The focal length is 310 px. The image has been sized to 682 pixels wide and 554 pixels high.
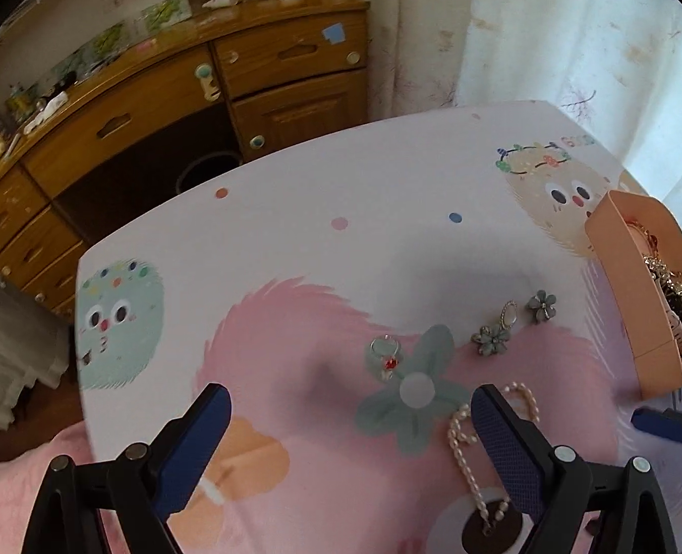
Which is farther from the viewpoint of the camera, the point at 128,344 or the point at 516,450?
the point at 128,344

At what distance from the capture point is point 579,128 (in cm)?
32.4

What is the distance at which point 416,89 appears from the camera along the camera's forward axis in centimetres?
54.7

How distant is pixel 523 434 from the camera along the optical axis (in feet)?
0.236

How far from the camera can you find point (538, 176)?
26.0cm

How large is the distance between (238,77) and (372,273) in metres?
0.585

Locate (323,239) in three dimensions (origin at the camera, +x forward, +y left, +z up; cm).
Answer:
(22.6, 1.3, 2.8)

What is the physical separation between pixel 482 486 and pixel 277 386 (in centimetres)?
13.8

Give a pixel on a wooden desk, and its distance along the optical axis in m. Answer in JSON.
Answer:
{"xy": [158, 92], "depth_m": 0.470}

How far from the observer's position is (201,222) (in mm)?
244

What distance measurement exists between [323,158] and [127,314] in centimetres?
21.8

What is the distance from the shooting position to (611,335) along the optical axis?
173mm

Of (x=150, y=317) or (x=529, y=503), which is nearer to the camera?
(x=529, y=503)

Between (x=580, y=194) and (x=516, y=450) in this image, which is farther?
(x=580, y=194)

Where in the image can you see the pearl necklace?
(462, 458)

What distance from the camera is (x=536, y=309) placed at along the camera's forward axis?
185mm

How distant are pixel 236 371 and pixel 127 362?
9.3cm

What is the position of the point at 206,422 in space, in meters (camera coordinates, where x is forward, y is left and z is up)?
(0.088, 0.045, -0.048)

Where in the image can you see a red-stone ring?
(386, 357)

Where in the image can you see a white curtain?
[602,52]

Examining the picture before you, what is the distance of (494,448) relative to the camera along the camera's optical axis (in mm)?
84
